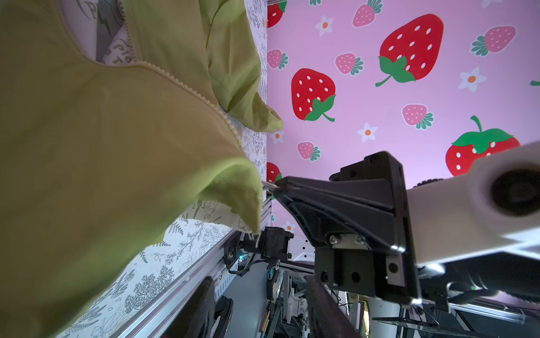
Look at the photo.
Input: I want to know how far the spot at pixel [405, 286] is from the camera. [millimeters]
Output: About 113 millimeters.
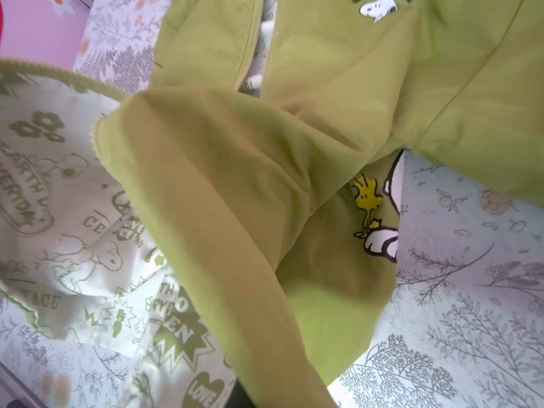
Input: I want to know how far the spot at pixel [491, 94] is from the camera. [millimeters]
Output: About 139 millimeters.
